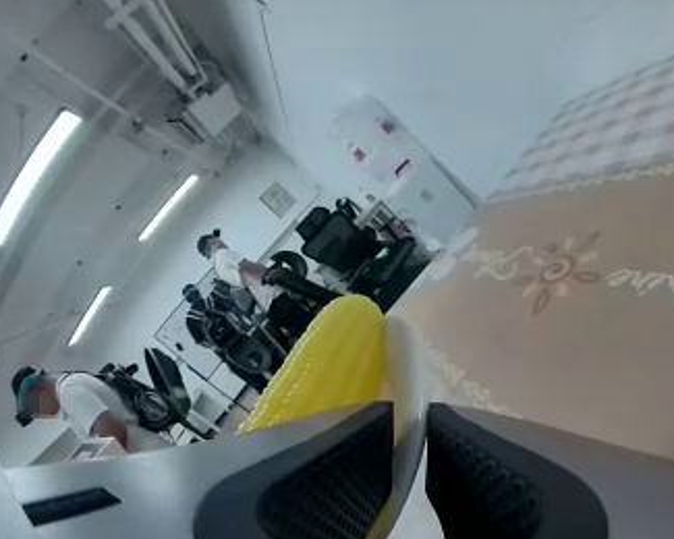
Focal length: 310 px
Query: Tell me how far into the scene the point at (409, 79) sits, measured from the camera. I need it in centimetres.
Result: I'd estimate 108.1 cm.
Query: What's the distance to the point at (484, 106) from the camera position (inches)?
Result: That's 34.4 in.
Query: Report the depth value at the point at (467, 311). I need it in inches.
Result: Depth: 14.8 in.
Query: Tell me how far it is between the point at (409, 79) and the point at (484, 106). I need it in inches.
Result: It comes to 14.2 in.
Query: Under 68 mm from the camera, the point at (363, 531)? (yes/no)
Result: No.
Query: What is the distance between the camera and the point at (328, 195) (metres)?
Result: Somewhere near 4.569 m.
